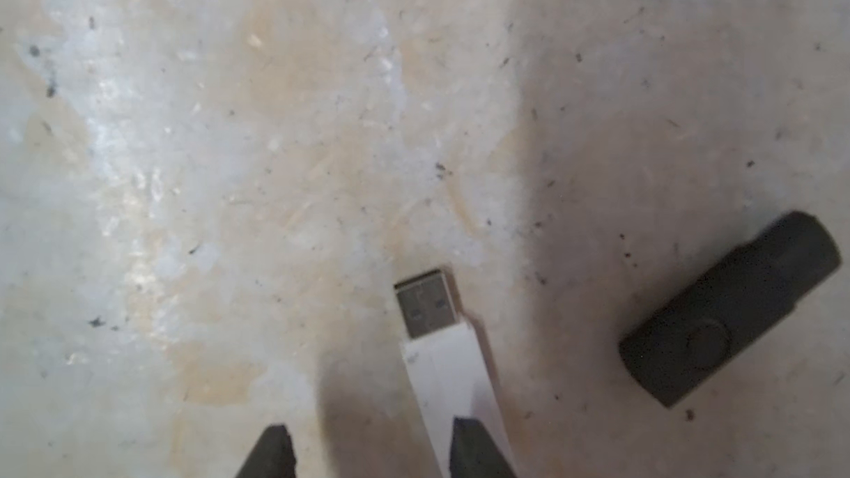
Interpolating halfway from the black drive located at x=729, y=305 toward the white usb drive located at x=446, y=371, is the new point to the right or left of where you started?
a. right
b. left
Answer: b. left
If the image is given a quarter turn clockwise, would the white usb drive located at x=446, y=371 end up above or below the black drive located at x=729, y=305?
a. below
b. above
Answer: b. above
